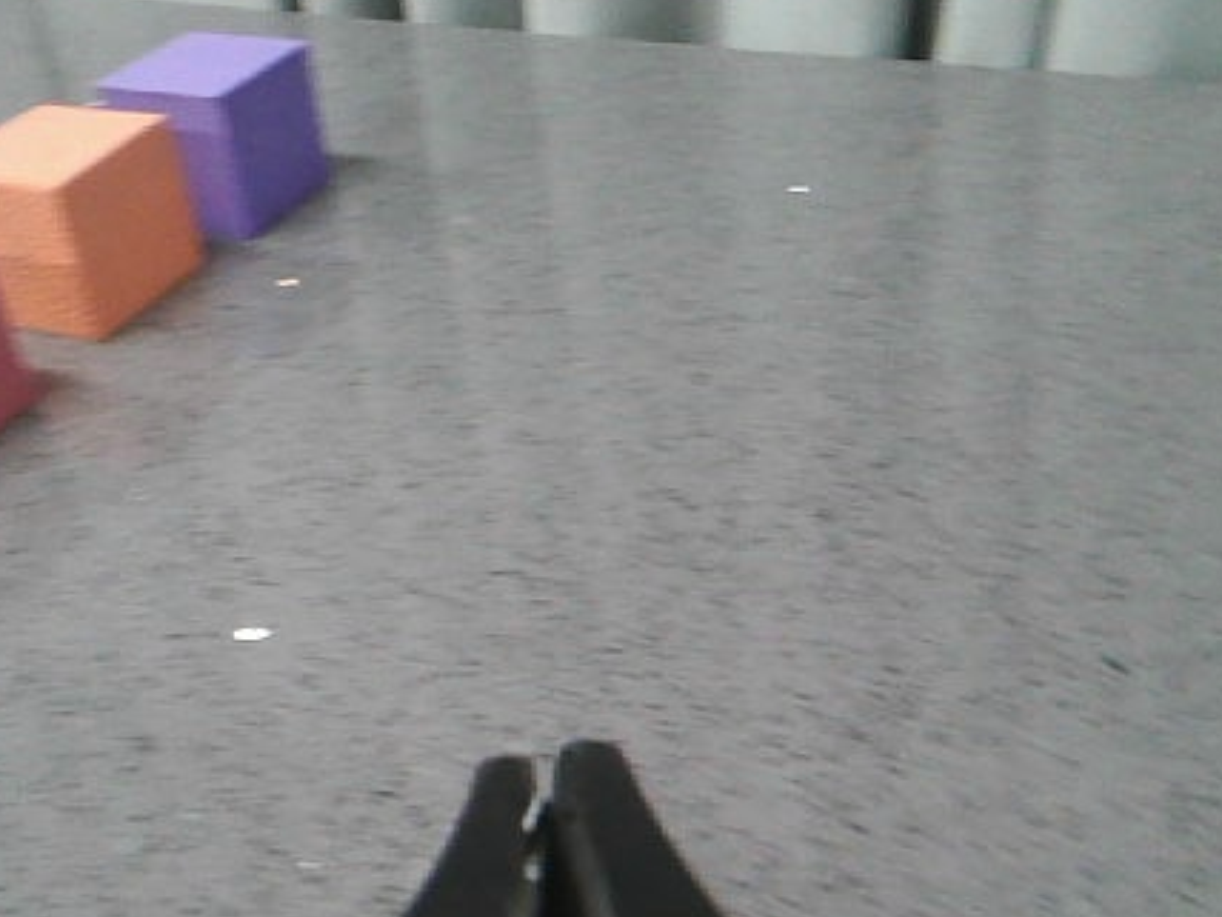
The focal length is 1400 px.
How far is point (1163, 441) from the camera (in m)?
0.393
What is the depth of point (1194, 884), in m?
0.279
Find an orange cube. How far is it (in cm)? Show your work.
Pixel: (75, 204)
Edge pixels: (24, 115), (136, 314)
Span in the image = sqrt((136 - 24)^2 + (314 - 115)^2) = 228 px
True span: about 8.4 cm
Depth = focal length * true span / span in the image = 1400 * 8.4 / 228 = 51.6 cm
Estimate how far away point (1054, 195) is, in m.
0.515
